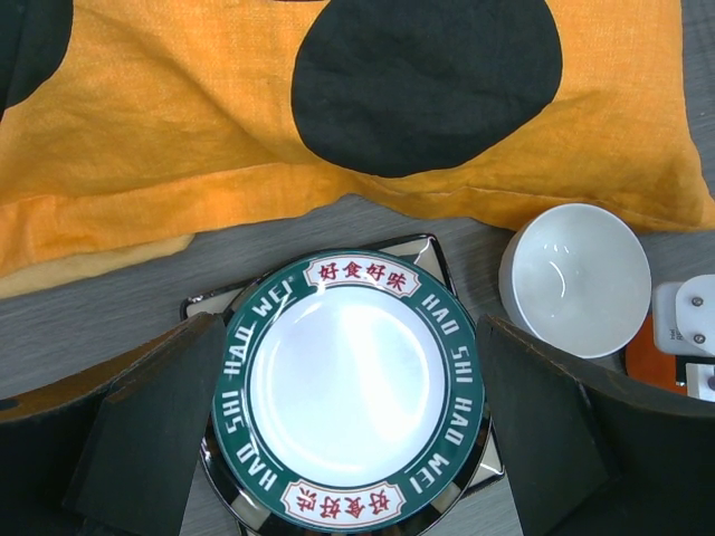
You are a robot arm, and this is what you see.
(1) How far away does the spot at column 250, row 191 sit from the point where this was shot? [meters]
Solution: about 0.328 m
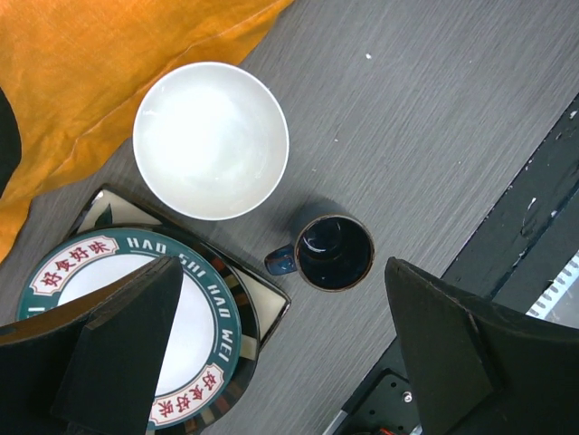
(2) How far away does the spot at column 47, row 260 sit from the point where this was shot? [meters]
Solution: about 0.303 m
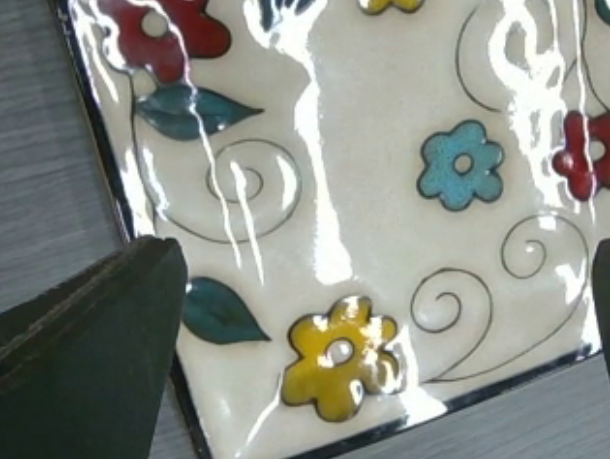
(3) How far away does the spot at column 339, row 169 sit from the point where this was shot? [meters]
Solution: about 0.273 m
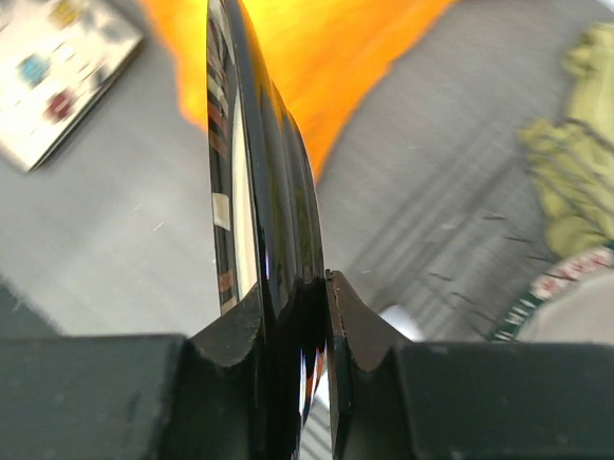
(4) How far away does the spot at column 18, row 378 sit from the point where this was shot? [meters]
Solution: about 0.032 m
